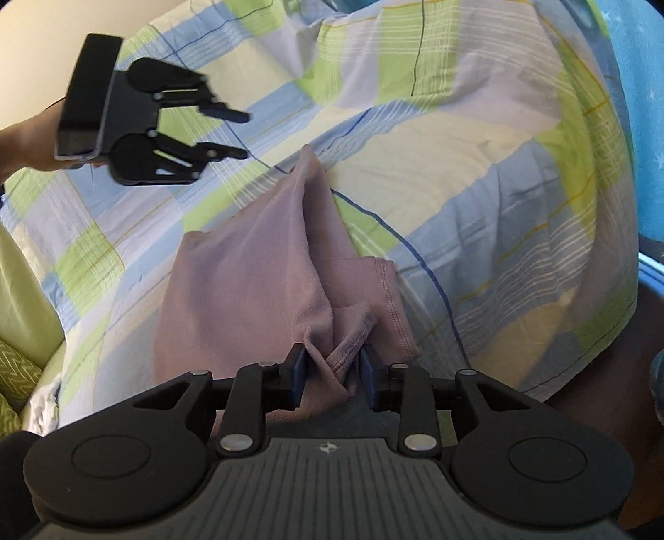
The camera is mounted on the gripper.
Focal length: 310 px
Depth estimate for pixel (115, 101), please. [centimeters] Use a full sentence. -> The z-distance from the camera to pixel (115, 101) is 18.2 cm.
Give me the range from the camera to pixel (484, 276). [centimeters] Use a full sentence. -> The photo places pixel (484, 276) at a depth of 21.1 cm.
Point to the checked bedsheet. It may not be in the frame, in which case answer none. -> (477, 175)
